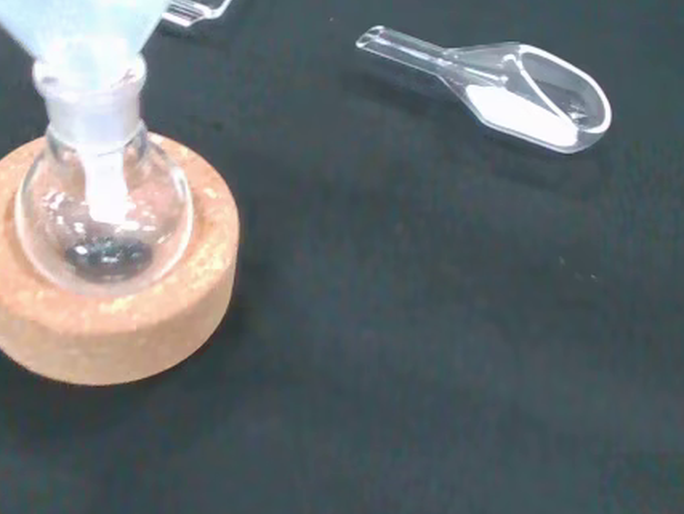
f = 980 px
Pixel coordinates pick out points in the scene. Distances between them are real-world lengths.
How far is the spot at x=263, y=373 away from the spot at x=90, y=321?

about 6 cm

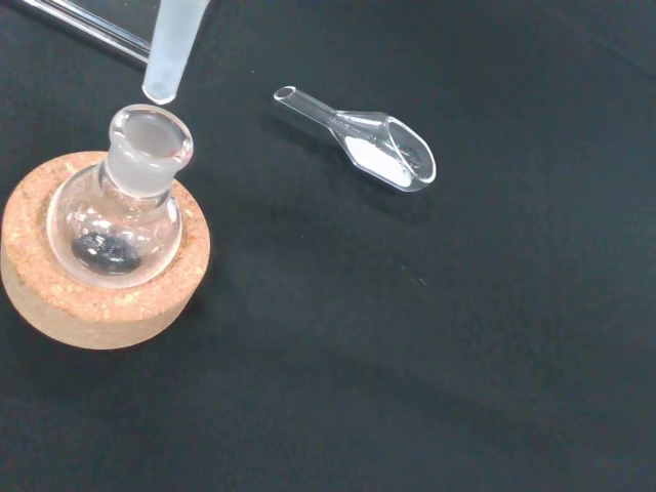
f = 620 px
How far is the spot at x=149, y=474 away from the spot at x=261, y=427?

about 5 cm

